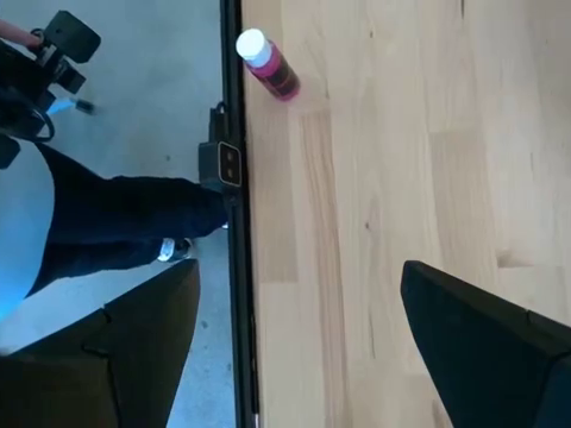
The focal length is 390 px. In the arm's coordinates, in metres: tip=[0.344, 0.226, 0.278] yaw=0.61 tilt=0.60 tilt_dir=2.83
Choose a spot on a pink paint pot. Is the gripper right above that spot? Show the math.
Pink paint pot: at (268, 63)
Spot straight below the gripper: (393, 260)
Offset right in the picture ~ -0.098 m
Offset up in the picture ~ 0.181 m
Picture right, in the arm's axes = (cos(yaw), sin(yaw)) = (cos(0.61), sin(0.61)) = (0.820, 0.573)
Picture up, in the arm's axes = (-sin(yaw), cos(yaw)) = (-0.573, 0.820)
Move = offset right * picture right + offset up * picture up = -0.098 * (0.820, 0.573) + 0.181 * (-0.573, 0.820) = (-0.184, 0.092) m
New position = tip + move = (0.344, 0.226) + (-0.184, 0.092) = (0.160, 0.318) m
Length of the move = sqrt((-0.184)**2 + 0.092**2) = 0.206 m
Lined up (within 0.02 m)? 0.206 >= 0.02, so no
